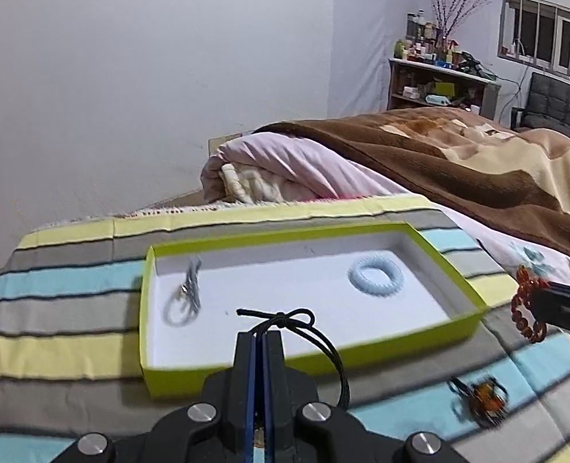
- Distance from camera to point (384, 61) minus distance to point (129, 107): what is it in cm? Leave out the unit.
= 102.6
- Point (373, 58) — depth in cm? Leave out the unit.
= 205.0
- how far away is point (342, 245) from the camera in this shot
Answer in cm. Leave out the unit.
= 37.6
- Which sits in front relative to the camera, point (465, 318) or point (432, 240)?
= point (465, 318)
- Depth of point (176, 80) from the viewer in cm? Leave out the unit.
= 122.0
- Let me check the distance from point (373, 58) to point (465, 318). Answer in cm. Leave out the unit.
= 219.3
